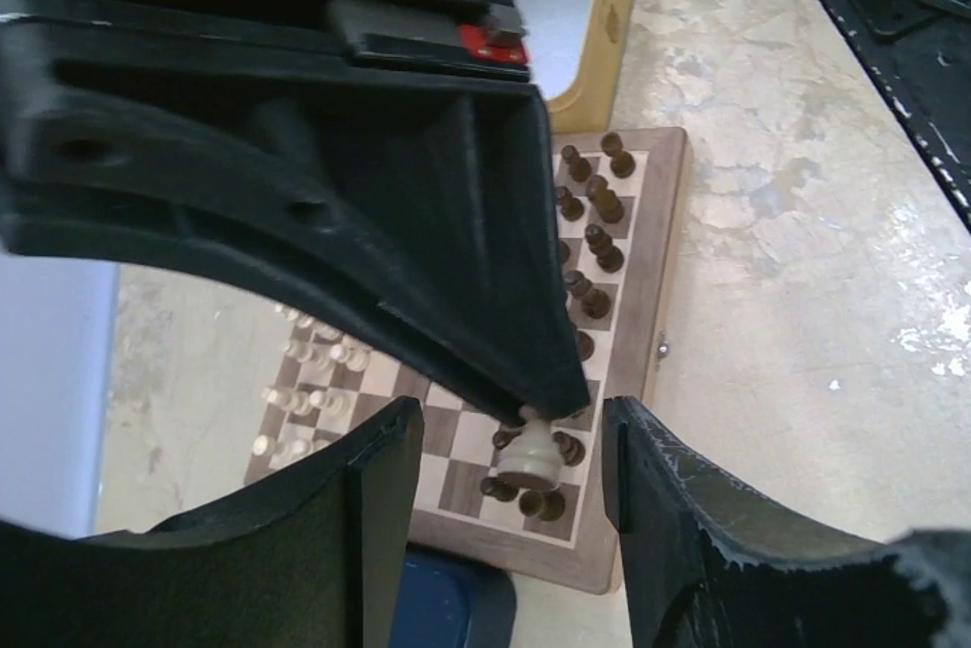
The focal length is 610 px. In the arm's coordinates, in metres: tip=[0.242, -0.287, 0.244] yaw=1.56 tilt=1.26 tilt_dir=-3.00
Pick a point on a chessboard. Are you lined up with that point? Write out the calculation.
Chessboard: at (557, 547)
Where the gripper would land if lowered vertically: (522, 416)
Gap right in the image ≈ -0.084 m, ignoring height (the point only appears right of the landing spot because of the viewpoint)
Gap up in the image ≈ -0.024 m
Image right, in the arm's axes = (cos(yaw), sin(yaw)) = (cos(1.56), sin(1.56)) = (0.011, 1.000)
Image up, in the arm's axes = (-sin(yaw), cos(yaw)) = (-1.000, 0.011)
Move = gap right × image right + gap up × image up = -0.084 × (0.011, 1.000) + (-0.024) × (-1.000, 0.011) = (0.023, -0.084) m
Target = tip + move = (0.242, -0.287) + (0.023, -0.084) = (0.265, -0.371) m
Distance to move = √(0.023² + (-0.084)²) = 0.087 m
Lined up (within 0.02 m)? 0.087 ≥ 0.02, so no
